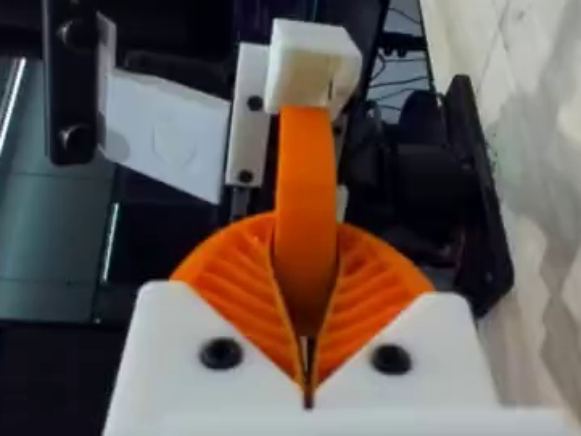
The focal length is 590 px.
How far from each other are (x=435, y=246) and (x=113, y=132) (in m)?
0.272

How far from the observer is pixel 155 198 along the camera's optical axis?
332.6cm

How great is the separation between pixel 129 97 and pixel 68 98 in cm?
3.6

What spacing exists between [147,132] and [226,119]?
2.08 inches

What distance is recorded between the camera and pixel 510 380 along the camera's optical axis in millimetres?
398

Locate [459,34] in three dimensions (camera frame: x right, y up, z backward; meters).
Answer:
(0.153, 0.167, -0.528)

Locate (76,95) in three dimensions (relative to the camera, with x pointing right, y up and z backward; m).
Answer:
(-0.125, 0.072, -0.342)

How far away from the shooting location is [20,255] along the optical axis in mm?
3052

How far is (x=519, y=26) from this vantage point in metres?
0.413

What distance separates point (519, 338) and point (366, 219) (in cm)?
13.2

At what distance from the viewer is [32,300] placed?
298.8cm

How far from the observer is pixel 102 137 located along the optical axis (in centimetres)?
35.3

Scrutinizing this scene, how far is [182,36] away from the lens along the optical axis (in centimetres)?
299.9

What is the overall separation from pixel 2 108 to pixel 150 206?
93.9 centimetres

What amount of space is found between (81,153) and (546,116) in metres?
0.290

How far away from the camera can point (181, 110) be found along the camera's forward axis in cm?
33.1

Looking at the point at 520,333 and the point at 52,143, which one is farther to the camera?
the point at 520,333

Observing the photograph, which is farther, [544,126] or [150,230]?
[150,230]

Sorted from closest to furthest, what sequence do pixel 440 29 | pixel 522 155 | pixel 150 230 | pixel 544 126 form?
pixel 544 126
pixel 522 155
pixel 440 29
pixel 150 230

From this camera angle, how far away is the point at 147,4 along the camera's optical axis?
306.1 centimetres

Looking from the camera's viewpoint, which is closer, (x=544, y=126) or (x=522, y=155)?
(x=544, y=126)

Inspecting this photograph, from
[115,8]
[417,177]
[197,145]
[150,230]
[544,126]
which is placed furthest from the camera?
[150,230]

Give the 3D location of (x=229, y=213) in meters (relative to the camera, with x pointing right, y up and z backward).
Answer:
(-0.035, 0.003, -0.334)
